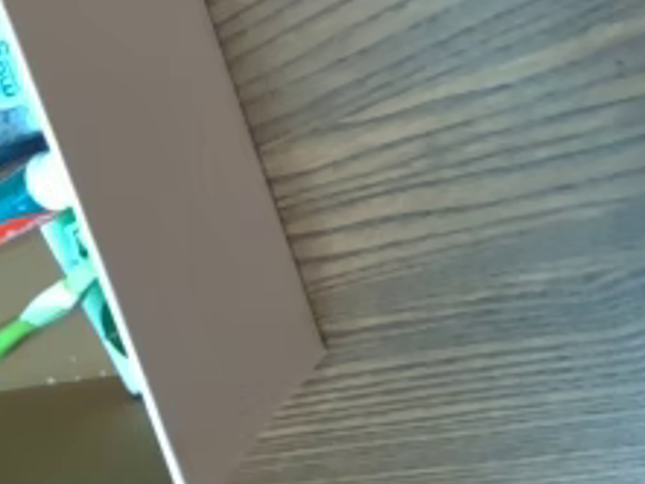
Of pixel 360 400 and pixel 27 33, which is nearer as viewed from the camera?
pixel 27 33

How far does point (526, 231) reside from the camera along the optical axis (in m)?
0.315

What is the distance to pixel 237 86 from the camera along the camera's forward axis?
334 millimetres

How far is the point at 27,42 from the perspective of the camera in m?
0.239

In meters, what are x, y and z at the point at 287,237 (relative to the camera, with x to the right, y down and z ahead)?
(-0.013, -0.002, 0.348)

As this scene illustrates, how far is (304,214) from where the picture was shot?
342 mm

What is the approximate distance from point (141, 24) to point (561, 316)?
165 millimetres

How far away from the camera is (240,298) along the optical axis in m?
0.309

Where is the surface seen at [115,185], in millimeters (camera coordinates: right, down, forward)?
(-58, -16, 260)

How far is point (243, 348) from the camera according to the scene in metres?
0.306

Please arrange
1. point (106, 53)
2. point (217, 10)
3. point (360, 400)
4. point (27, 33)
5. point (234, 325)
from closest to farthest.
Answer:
point (27, 33) → point (106, 53) → point (234, 325) → point (217, 10) → point (360, 400)

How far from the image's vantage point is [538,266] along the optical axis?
31.8 cm

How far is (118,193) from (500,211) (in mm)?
127

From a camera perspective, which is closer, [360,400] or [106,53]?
[106,53]

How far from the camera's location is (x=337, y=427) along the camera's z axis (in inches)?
14.54

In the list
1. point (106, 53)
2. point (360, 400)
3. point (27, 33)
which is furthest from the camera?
point (360, 400)

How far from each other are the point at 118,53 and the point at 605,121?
5.84 inches

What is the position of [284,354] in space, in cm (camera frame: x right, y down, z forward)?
(-1.4, 3.8, 32.9)

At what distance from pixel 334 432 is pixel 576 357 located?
98 mm

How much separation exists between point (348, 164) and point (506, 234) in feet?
0.188

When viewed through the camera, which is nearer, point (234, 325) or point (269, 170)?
point (234, 325)

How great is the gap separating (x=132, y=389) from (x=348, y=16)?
0.163 metres

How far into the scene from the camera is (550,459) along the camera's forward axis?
34.1 cm
